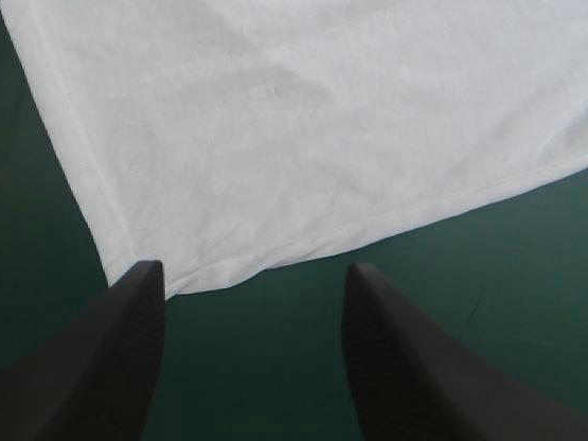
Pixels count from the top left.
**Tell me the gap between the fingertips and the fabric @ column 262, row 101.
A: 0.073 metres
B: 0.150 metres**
B

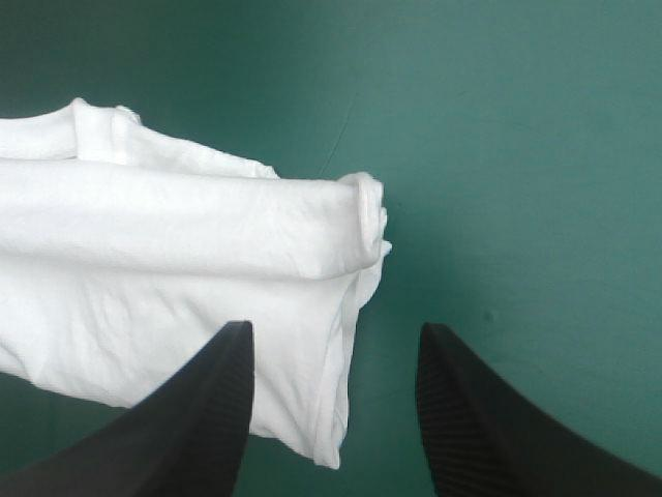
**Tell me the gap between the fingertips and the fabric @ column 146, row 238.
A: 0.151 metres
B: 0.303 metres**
A

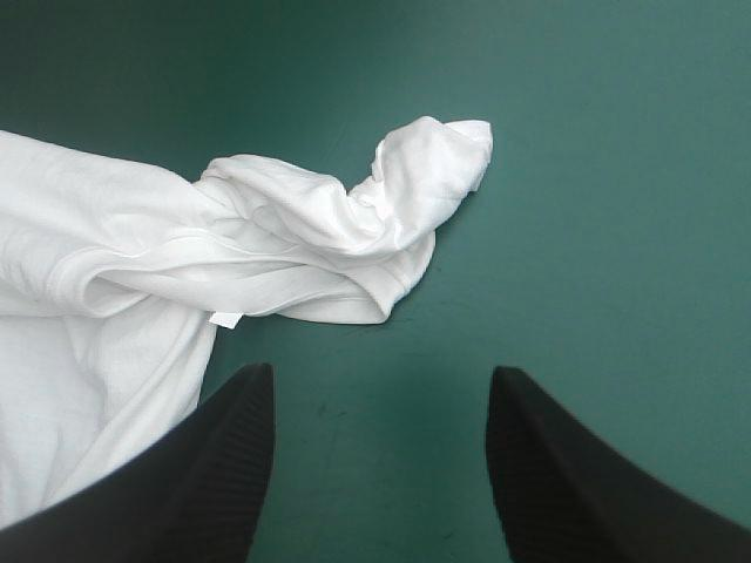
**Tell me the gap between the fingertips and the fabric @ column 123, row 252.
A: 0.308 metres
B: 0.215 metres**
A

